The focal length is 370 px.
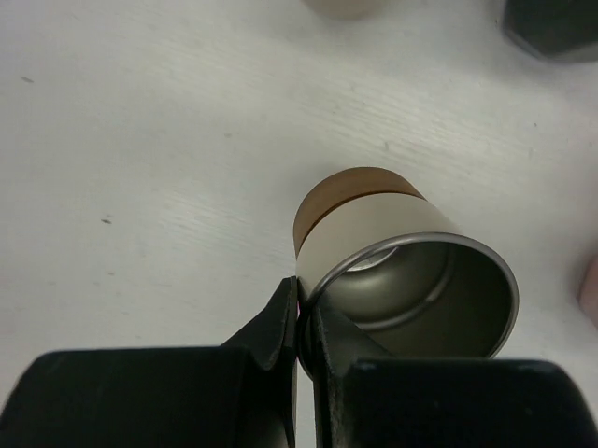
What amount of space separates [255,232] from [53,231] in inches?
6.12

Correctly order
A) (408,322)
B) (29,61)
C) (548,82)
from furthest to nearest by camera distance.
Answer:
(29,61)
(548,82)
(408,322)

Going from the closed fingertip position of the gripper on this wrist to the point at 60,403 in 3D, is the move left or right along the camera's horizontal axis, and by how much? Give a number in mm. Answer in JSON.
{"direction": "left", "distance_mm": 19}

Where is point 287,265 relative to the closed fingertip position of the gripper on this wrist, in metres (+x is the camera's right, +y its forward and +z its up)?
(-0.012, 0.109, -0.007)

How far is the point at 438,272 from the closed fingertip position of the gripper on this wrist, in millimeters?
65

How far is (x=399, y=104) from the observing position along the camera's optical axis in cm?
22.9

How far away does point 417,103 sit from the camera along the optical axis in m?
0.227

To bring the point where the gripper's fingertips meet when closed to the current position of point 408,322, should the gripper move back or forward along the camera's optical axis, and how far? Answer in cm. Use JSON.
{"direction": "forward", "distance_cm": 2.0}

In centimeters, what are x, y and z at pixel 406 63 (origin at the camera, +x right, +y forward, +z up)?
(6.1, 22.3, 10.2)

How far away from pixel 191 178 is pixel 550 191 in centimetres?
23.5

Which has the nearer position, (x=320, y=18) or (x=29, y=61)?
(x=320, y=18)

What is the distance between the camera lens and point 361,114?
9.15 inches

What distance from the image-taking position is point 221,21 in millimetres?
230

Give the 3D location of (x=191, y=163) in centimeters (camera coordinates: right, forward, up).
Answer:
(-7.9, 25.1, 4.5)

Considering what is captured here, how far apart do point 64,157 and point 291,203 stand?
0.545ft

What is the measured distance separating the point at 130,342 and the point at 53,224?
0.106 m

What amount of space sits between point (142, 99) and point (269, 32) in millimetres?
96

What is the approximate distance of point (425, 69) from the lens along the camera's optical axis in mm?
223

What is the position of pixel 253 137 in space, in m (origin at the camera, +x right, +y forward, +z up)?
(-0.035, 0.243, 0.061)

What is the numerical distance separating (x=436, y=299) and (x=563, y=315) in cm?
14.0

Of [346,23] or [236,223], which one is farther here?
[236,223]

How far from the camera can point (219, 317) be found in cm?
27.3

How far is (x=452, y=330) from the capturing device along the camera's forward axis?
0.156 m

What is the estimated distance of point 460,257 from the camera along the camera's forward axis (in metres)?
0.156

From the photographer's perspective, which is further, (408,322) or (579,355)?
(579,355)

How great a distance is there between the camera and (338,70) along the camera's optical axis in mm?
228

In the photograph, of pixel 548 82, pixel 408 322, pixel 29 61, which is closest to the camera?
pixel 408 322
